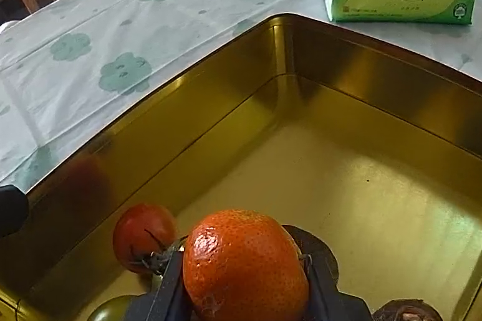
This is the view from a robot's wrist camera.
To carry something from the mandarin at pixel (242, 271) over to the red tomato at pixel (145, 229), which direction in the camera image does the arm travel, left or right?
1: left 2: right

1: left

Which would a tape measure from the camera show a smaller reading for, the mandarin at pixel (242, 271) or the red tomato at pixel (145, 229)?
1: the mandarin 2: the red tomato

1: the mandarin

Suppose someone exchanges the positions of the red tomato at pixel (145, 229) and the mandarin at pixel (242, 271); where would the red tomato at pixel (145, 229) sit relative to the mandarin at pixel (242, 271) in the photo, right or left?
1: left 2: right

2: right

